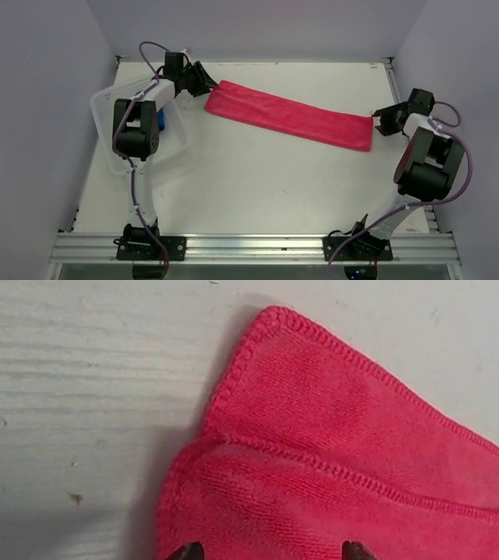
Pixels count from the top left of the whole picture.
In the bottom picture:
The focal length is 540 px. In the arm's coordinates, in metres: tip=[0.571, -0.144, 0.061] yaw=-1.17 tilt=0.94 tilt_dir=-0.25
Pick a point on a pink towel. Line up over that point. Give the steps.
Pink towel: pixel (405, 540)
Going straight down, the gripper lands at: (196, 517)
Offset right in the picture: about 0.113 m
Offset up in the picture: about -0.031 m
Picture right, in the arm's axes = (cos(yaw), sin(yaw)) = (cos(-1.17), sin(-1.17)) = (0.390, -0.921)
Picture up, in the arm's axes = (-sin(yaw), cos(yaw)) = (0.921, 0.390)
Move = offset right * picture right + offset up * picture up = 0.113 * (0.390, -0.921) + (-0.031) * (0.921, 0.390) = (0.016, -0.116) m
Target = tip + move = (0.571, -0.144) + (0.016, -0.116) = (0.587, -0.260) m
Length of the move = sqrt(0.016^2 + (-0.116)^2) = 0.117 m
Lined up already (within 0.02 m)? 0.117 >= 0.02, so no
